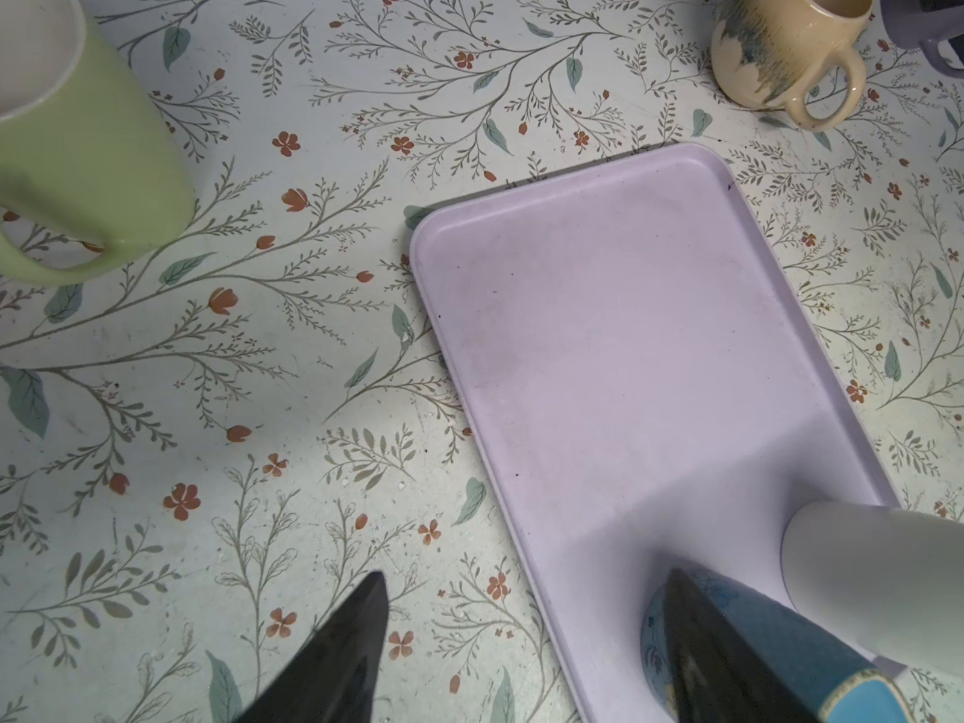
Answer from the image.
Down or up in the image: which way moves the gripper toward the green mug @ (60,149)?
up
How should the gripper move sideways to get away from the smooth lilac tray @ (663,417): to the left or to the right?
left
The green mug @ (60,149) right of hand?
No
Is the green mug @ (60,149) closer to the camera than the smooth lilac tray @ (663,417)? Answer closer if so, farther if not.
closer
